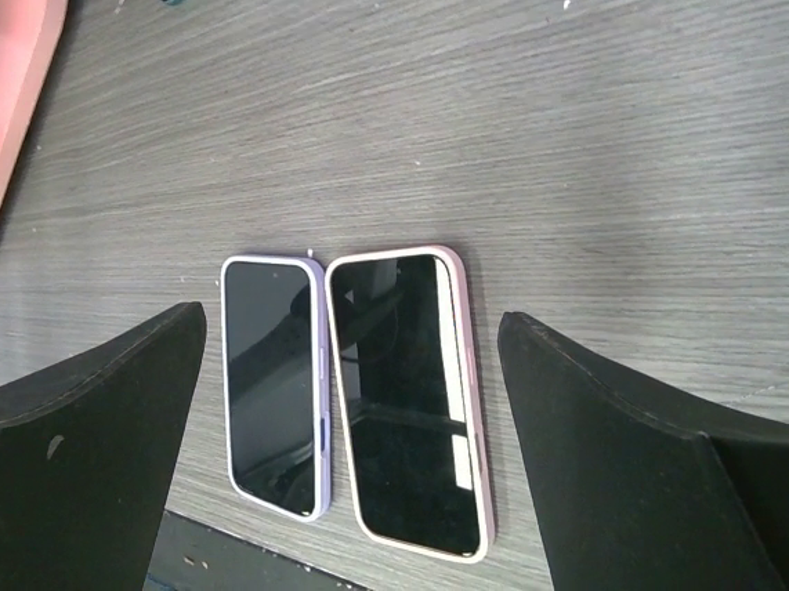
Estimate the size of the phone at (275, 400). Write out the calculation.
True size ≈ 15.1 cm
Opposite edges: (272, 258), (279, 512)
Size in the image = sqrt((279 - 272)^2 + (512 - 258)^2) = 254 px
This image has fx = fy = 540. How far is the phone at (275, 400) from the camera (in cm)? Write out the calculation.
Depth = focal length * true size / size in the image = 540 * 15.1 / 254 = 32.1 cm
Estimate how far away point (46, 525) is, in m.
0.08
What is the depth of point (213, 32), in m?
0.33
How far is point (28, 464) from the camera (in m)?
0.07
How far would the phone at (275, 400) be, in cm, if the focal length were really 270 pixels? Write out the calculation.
Depth = focal length * true size / size in the image = 270 * 15.1 / 254 = 16.1 cm
